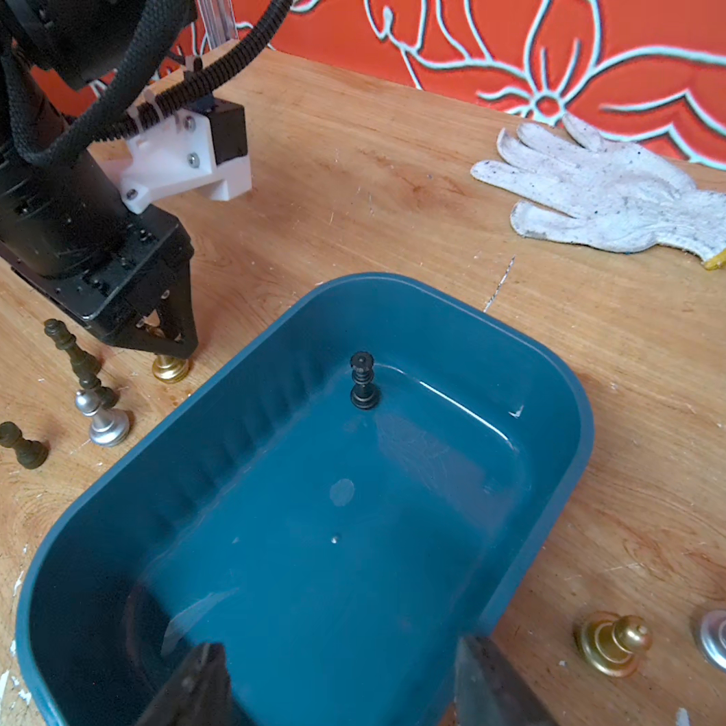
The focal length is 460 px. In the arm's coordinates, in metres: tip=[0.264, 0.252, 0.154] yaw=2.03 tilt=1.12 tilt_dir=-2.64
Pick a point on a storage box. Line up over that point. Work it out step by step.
Storage box: at (565, 428)
Where the gripper would land: (372, 725)
Gap right in the picture ~ 0.099 m
Gap up in the picture ~ 0.107 m
Picture right, in the arm's axes = (cos(yaw), sin(yaw)) = (cos(2.03), sin(2.03)) = (-0.443, 0.896)
Picture up, in the arm's axes = (-sin(yaw), cos(yaw)) = (-0.896, -0.443)
Move = gap right * picture right + gap up * picture up = 0.099 * (-0.443, 0.896) + 0.107 * (-0.896, -0.443) = (-0.140, 0.041) m
New position = tip + move = (0.264, 0.252) + (-0.140, 0.041) = (0.124, 0.293) m
Distance to move = sqrt((-0.140)**2 + 0.041**2) = 0.146 m
Already lined up (within 0.02 m)? 0.146 >= 0.02, so no
